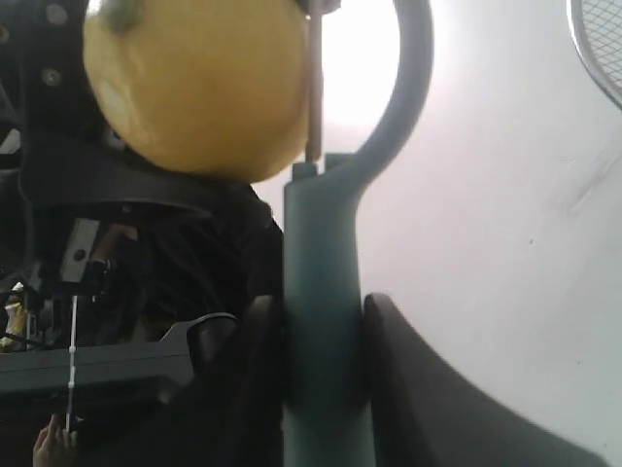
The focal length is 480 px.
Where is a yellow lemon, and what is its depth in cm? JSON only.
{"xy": [199, 82], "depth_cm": 10.0}
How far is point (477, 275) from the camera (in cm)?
39.0
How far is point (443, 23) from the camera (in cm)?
45.6
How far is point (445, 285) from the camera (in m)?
0.42
